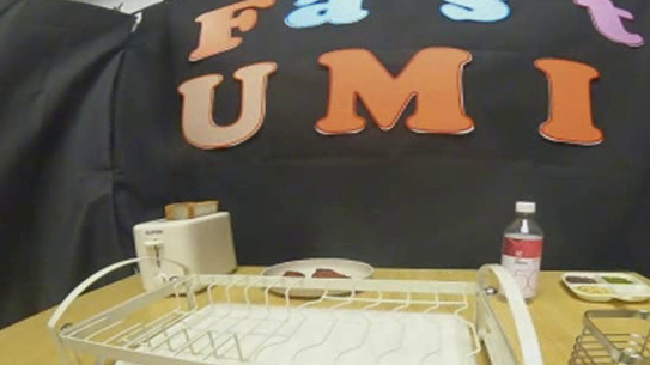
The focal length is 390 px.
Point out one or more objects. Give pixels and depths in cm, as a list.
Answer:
- bottle (522, 249): 51.7 cm
- tray (608, 286): 54.7 cm
- toaster (183, 245): 65.1 cm
- dish rack (314, 345): 39.5 cm

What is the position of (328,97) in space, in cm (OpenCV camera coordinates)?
(0.4, -22.8, 89.0)

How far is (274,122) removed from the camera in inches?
36.31

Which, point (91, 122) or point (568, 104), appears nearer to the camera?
point (568, 104)

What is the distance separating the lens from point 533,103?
0.77 metres

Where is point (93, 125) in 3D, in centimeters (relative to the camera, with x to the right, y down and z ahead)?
(-66.5, -24.2, 99.8)

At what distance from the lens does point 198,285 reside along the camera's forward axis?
629 millimetres

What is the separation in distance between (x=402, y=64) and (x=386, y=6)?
19.3 cm

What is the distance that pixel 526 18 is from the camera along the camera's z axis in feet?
2.54

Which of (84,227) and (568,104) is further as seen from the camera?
(84,227)

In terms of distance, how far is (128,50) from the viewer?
41.15 inches

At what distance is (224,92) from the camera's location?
963 millimetres

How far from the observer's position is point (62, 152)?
93.5 centimetres

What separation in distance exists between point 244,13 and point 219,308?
0.86 meters

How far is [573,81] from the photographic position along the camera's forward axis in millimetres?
744

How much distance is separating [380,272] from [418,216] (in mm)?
163

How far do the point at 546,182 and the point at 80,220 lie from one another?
117.2 cm
